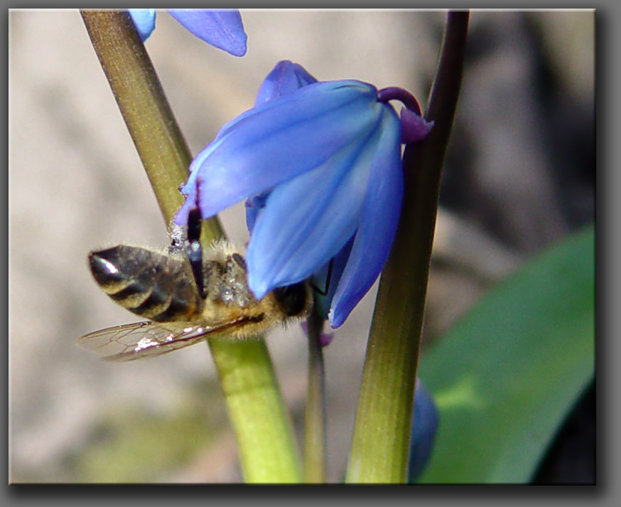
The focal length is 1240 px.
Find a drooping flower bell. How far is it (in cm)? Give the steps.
Pixel: (310, 183)
Edge pixels: (314, 78), (331, 323)
Apparent size = √((331 − 314)² + (323 − 78)²) = 246 px
Actual size ≈ 1.3 cm
Distance = focal length × actual size ÷ apparent size = 1240 × 1.3 ÷ 246 = 6.6 cm
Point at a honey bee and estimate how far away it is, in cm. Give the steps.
Pixel: (184, 299)
Edge pixels: (105, 292), (310, 296)
Apparent size = √((310 − 105)² + (296 − 292)²) = 205 px
Actual size ≈ 1.2 cm
Distance = focal length × actual size ÷ apparent size = 1240 × 1.2 ÷ 205 = 7.3 cm
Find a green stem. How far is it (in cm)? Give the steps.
Pixel: (167, 178)
Edge pixels: (106, 11), (284, 480)
Apparent size = √((284 − 106)² + (480 − 11)²) = 502 px
Actual size ≈ 3.1 cm
Distance = focal length × actual size ÷ apparent size = 1240 × 3.1 ÷ 502 = 7.7 cm
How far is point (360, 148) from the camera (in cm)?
6.8
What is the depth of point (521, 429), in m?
0.104
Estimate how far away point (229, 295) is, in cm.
7.4
